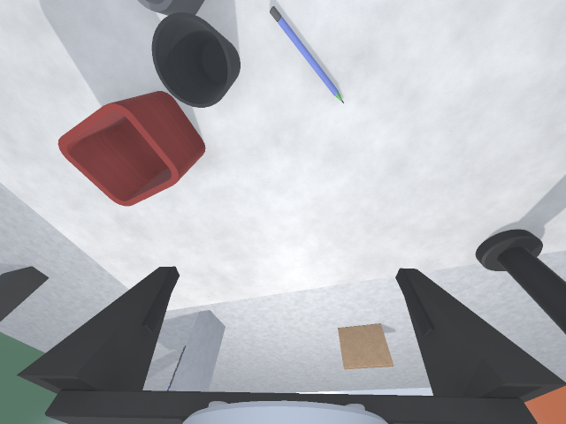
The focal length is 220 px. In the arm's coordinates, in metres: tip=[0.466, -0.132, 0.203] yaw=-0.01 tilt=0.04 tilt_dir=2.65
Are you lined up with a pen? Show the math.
Pen: at (304, 52)
Going straight down, the gripper lands at: (293, 133)
Offset right in the image ≈ 0.010 m
Offset up in the image ≈ 0.090 m
Image right, in the arm's axes = (cos(yaw), sin(yaw)) = (cos(-0.01), sin(-0.01)) = (1.000, -0.010)
Image up, in the arm's axes = (-sin(yaw), cos(yaw)) = (0.010, 1.000)
Move = offset right × image right + offset up × image up = 0.010 × (1.000, -0.010) + 0.090 × (0.010, 1.000) = (0.011, 0.090) m
Target = tip + move = (0.466, -0.132) + (0.011, 0.090) = (0.477, -0.042) m
Length of the move = √(0.011² + 0.090²) = 0.091 m
Lined up (within 0.02 m)? 0.091 ≥ 0.02, so no
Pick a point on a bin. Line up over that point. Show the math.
Bin: at (126, 150)
Going straight down, the gripper lands at: (293, 133)
Offset right in the image ≈ -0.236 m
Offset up in the image ≈ -0.020 m
Image right, in the arm's axes = (cos(yaw), sin(yaw)) = (cos(-0.01), sin(-0.01)) = (1.000, -0.010)
Image up, in the arm's axes = (-sin(yaw), cos(yaw)) = (0.010, 1.000)
Move = offset right × image right + offset up × image up = -0.236 × (1.000, -0.010) + (-0.020) × (0.010, 1.000) = (-0.236, -0.018) m
Target = tip + move = (0.466, -0.132) + (-0.236, -0.018) = (0.230, -0.150) m
Length of the move = √((-0.236)² + (-0.018)²) = 0.237 m
Lined up before moving (within 0.02 m)? 0.237 ≥ 0.02, so no
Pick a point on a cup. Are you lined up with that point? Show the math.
Cup: at (194, 59)
Going straight down, the gripper lands at: (293, 133)
Offset right in the image ≈ -0.110 m
Offset up in the image ≈ 0.085 m
Image right, in the arm's axes = (cos(yaw), sin(yaw)) = (cos(-0.01), sin(-0.01)) = (1.000, -0.010)
Image up, in the arm's axes = (-sin(yaw), cos(yaw)) = (0.010, 1.000)
Move = offset right × image right + offset up × image up = -0.110 × (1.000, -0.010) + 0.085 × (0.010, 1.000) = (-0.109, 0.086) m
Target = tip + move = (0.466, -0.132) + (-0.109, 0.086) = (0.357, -0.046) m
Length of the move = √((-0.109)² + 0.086²) = 0.139 m
Lined up (within 0.02 m)? 0.139 ≥ 0.02, so no
